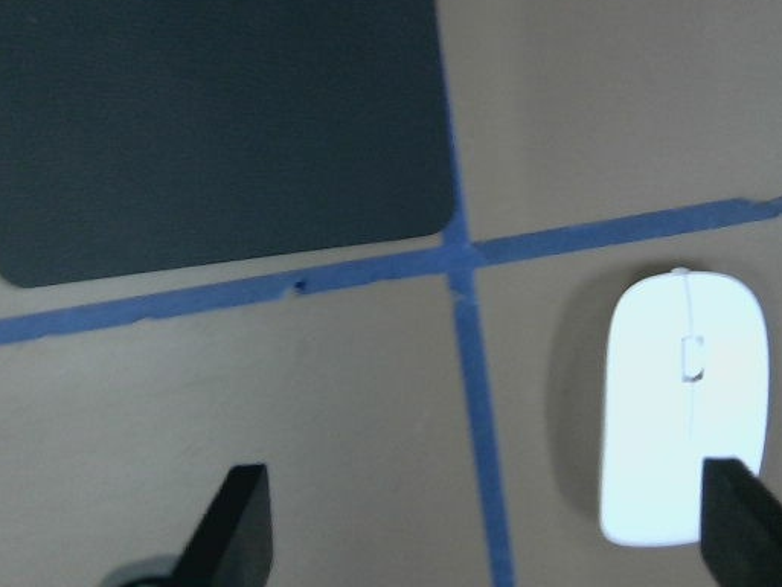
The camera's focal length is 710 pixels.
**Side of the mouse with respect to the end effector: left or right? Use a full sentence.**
Relative to the end effector, the mouse falls on the right.

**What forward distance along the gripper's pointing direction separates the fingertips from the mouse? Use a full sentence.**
Measured along the approach axis, the fingertips are short of the mouse by 0.087 m.

